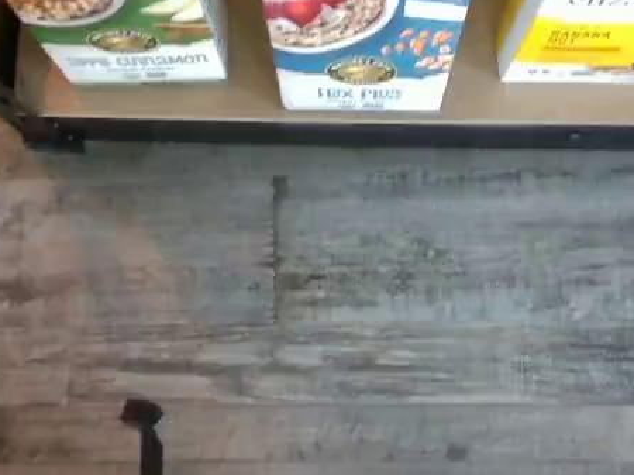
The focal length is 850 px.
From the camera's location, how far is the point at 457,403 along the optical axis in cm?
71.5

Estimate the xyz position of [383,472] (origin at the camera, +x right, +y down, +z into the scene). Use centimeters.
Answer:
(5.7, 19.9, 70.8)

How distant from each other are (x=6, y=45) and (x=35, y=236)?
0.169m

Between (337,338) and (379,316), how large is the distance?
0.042m

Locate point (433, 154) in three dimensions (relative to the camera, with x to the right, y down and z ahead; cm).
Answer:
(10.3, -7.3, 75.3)

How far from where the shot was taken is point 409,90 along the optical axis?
0.630 meters

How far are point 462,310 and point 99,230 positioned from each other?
32.7 centimetres

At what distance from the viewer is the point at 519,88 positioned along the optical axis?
2.238ft

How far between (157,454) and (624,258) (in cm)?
43.5

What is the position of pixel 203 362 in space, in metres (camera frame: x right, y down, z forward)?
(-0.098, 0.109, 0.732)

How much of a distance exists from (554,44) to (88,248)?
42.3cm

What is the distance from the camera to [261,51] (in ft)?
2.272

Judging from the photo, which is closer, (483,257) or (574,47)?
(574,47)

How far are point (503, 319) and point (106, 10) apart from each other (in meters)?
0.400

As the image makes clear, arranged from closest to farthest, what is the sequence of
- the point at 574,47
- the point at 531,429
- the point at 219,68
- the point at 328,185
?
the point at 574,47 < the point at 219,68 < the point at 531,429 < the point at 328,185

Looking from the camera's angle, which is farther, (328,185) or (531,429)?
(328,185)

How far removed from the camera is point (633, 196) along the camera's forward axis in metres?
0.738

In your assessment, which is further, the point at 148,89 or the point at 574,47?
the point at 148,89

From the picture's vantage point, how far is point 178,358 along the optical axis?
734mm

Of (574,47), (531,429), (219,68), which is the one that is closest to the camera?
(574,47)

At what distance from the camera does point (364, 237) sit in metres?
0.743

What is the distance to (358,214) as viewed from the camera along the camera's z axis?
74.7 cm

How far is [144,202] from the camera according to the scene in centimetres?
75.9
